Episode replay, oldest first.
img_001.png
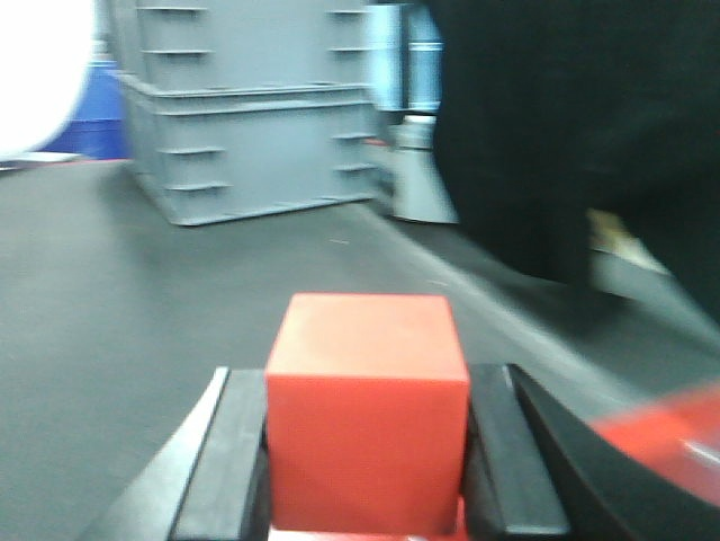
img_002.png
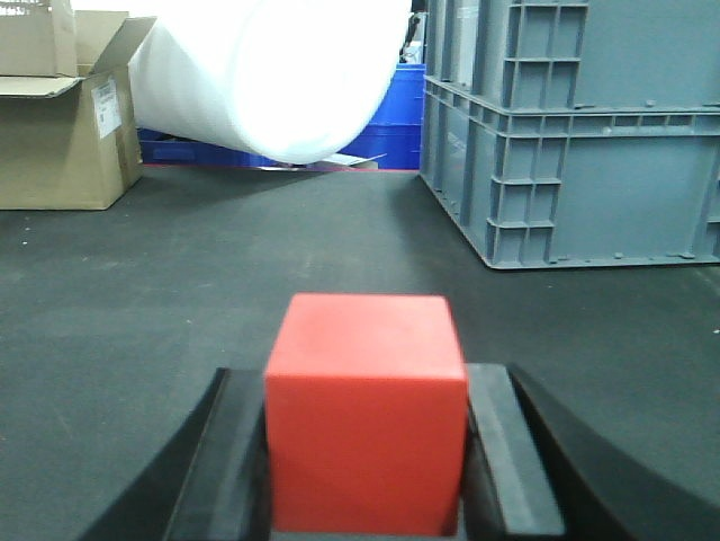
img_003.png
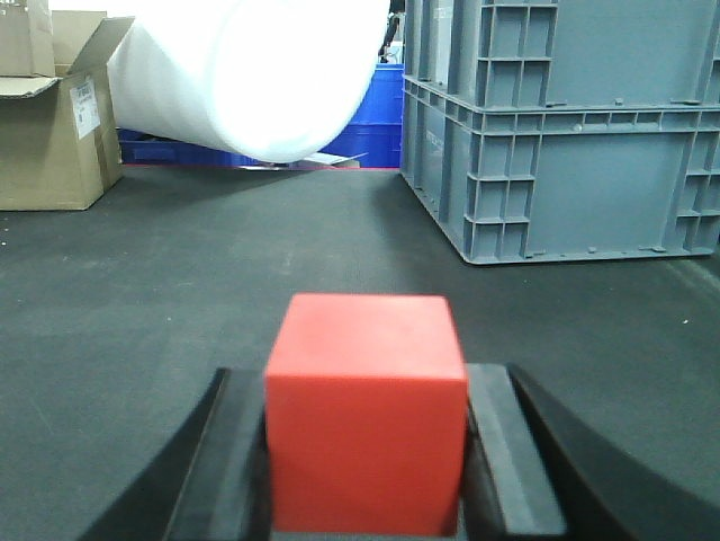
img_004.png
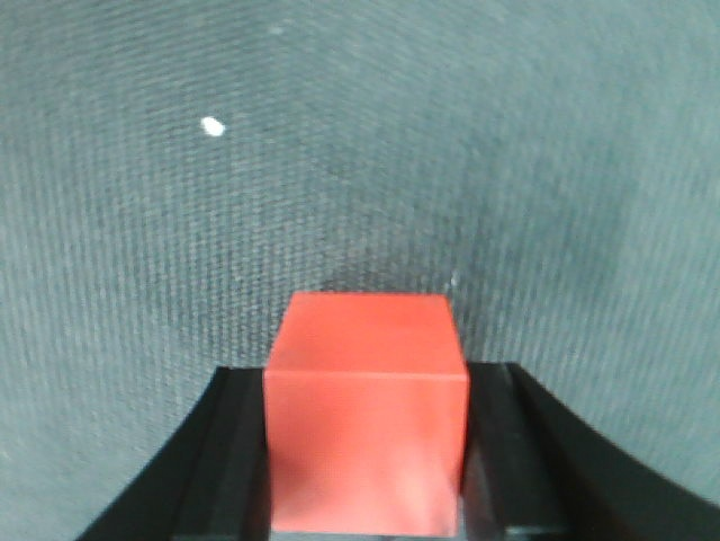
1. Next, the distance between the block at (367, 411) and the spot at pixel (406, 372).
1.0 cm
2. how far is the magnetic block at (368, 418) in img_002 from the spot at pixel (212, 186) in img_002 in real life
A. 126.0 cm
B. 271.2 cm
A. 126.0 cm
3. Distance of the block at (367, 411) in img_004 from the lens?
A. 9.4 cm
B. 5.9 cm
A. 9.4 cm
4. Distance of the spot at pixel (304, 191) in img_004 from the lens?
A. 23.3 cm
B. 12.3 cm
B. 12.3 cm
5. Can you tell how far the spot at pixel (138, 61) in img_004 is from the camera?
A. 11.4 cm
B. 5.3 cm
A. 11.4 cm
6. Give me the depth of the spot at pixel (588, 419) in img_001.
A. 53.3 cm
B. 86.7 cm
A. 53.3 cm
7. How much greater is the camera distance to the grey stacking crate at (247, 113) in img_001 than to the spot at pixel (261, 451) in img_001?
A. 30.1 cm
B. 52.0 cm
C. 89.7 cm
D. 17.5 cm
C. 89.7 cm
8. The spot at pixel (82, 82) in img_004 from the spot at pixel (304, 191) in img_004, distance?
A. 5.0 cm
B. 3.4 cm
A. 5.0 cm
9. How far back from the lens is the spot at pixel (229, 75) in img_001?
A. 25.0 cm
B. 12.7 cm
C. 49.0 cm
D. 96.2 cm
D. 96.2 cm
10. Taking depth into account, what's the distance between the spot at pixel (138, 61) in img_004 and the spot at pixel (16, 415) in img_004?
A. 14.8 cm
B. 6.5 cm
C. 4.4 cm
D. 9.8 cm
D. 9.8 cm
